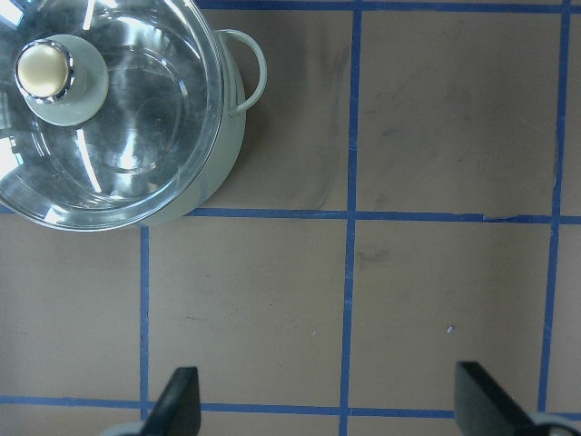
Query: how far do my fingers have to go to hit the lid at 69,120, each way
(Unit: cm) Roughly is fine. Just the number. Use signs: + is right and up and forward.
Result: [-19, +12, +19]
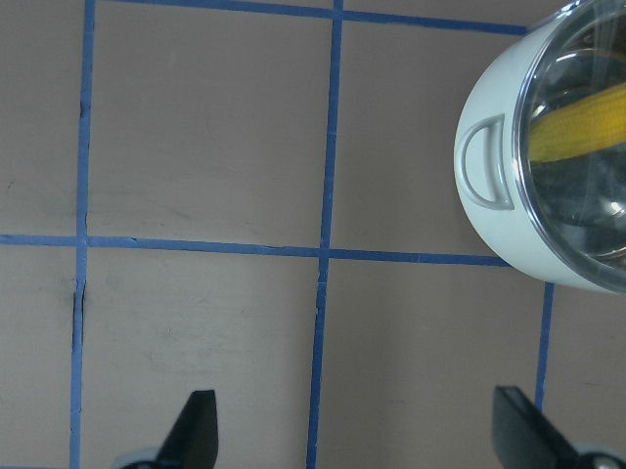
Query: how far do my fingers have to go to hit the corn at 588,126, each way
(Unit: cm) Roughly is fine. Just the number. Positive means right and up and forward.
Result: [+21, +13, +23]
